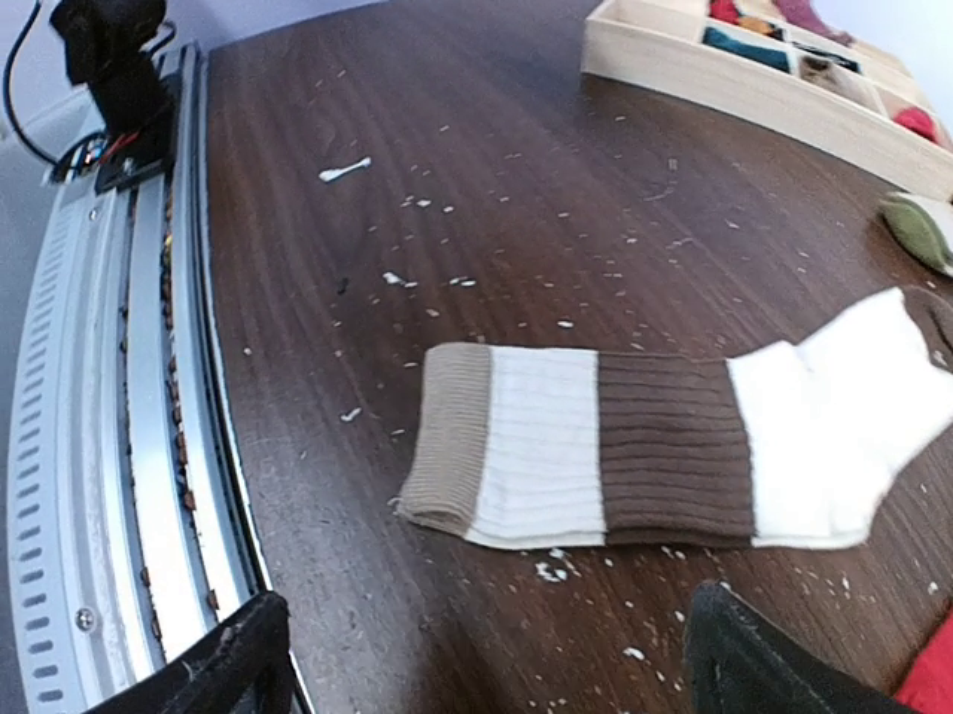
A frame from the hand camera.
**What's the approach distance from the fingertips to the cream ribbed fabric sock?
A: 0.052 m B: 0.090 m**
B

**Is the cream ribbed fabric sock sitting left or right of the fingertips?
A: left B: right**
B

